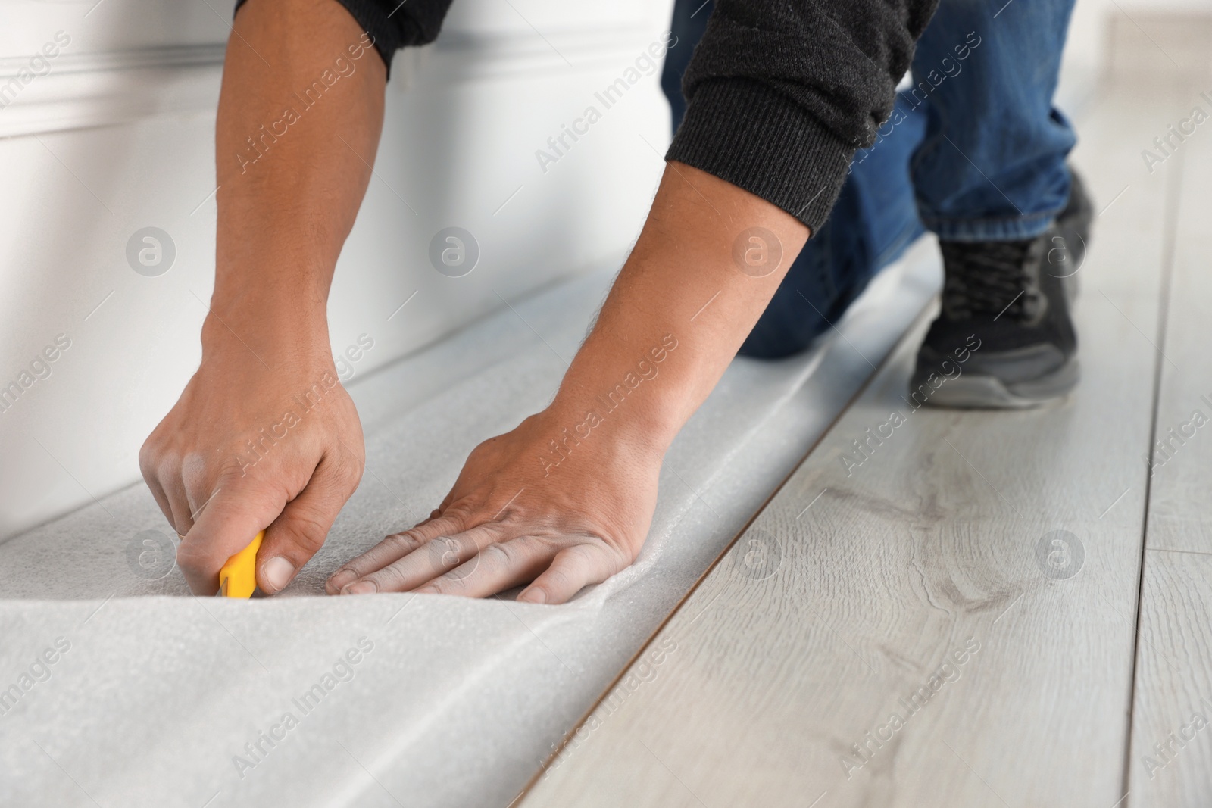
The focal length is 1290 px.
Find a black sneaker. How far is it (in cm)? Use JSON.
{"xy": [1006, 317], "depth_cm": 95.6}
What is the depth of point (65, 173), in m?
0.726
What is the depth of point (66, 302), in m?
0.740
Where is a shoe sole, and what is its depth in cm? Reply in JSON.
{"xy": [1006, 393], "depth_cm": 91.8}
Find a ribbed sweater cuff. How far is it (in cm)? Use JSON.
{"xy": [763, 147], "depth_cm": 66.8}
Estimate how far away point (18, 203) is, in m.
0.706
